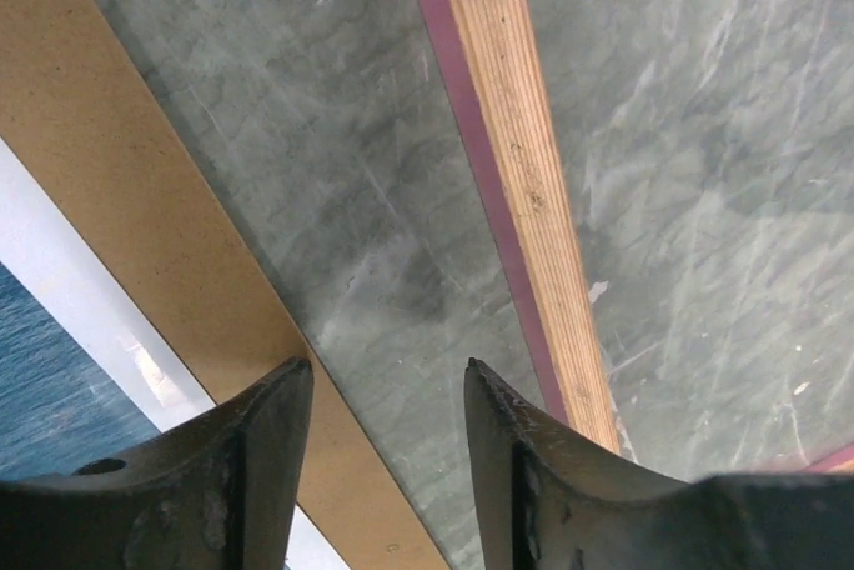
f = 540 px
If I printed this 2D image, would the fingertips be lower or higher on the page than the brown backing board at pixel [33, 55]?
The fingertips are lower in the 2D image.
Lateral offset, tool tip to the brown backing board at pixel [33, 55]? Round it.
Close to 7 cm to the left.
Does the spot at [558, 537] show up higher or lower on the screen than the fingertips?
The spot at [558, 537] is lower in the picture.
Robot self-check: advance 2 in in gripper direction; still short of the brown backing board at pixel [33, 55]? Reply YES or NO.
NO
